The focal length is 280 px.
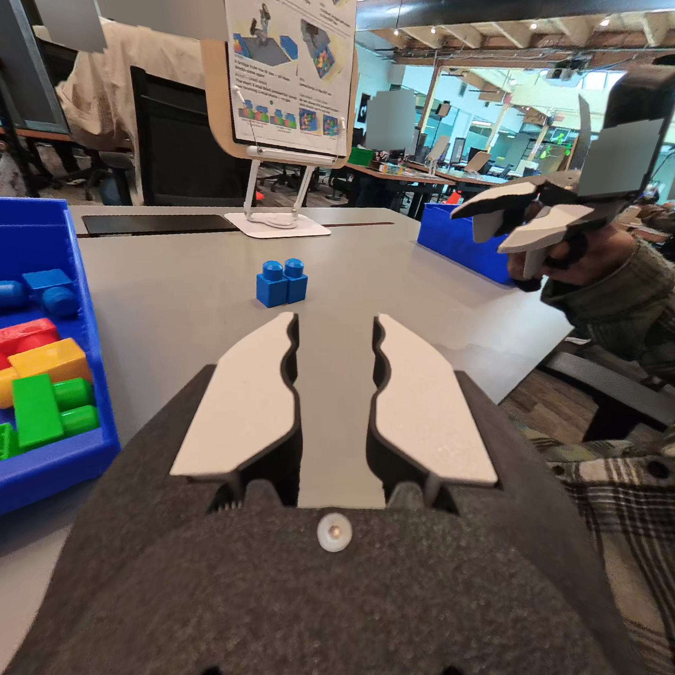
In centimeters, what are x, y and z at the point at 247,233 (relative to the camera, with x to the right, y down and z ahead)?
(-19.2, -22.2, 60.4)

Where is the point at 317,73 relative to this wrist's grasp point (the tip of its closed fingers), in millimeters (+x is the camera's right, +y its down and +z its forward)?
(-38, -510, 415)

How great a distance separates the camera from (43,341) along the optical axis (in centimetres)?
23.8

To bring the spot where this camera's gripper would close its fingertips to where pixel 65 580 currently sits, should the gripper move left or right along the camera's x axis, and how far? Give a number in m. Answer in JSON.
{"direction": "left", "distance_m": 0.044}

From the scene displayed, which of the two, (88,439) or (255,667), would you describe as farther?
(88,439)

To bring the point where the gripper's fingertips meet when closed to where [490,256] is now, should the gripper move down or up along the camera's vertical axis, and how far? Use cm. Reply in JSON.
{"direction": "up", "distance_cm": 17.9}

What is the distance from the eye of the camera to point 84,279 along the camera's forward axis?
198 mm

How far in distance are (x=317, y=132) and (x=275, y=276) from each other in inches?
16.72

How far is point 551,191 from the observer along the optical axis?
29.1cm

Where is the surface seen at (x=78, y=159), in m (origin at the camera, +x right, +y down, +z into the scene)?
(-2.812, -1.932, 3.079)

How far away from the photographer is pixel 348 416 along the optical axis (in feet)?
0.893

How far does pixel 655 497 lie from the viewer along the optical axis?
0.206 meters

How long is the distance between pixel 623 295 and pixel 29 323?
0.577 m

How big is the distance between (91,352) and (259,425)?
0.428ft

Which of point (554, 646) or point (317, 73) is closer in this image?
point (554, 646)

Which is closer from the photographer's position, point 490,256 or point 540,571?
point 540,571

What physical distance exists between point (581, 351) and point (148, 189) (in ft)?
8.732

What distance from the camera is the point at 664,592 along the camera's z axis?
0.183 meters

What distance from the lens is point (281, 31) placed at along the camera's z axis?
1.595 ft

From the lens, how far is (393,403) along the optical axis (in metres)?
0.080

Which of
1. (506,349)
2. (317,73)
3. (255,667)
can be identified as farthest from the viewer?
(317,73)

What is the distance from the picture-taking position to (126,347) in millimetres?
289

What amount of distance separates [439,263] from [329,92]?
0.436m

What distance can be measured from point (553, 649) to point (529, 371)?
423 mm

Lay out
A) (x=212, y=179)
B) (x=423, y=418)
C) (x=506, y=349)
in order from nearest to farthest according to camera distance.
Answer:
(x=423, y=418) < (x=506, y=349) < (x=212, y=179)

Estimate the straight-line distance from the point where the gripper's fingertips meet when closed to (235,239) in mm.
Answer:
514

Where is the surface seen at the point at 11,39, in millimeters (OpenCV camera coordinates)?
(-851, -778, 739)
